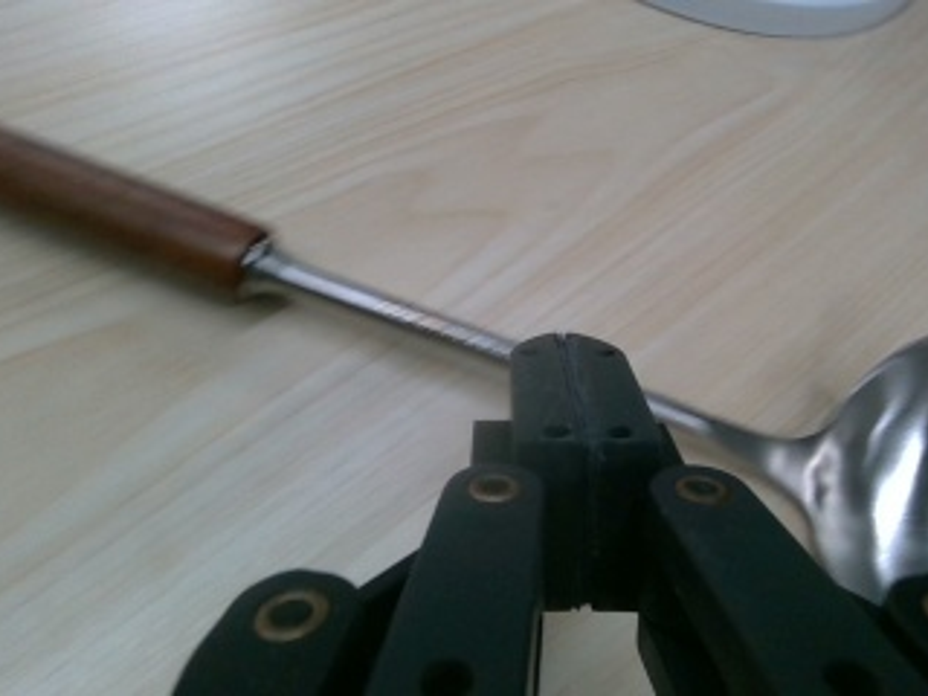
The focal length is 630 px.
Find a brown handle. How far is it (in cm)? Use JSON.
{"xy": [146, 218], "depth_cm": 13.2}
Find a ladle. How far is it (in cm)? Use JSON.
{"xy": [909, 514], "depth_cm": 10.8}
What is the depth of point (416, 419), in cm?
13.7
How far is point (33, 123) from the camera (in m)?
0.150
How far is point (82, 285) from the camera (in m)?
0.136
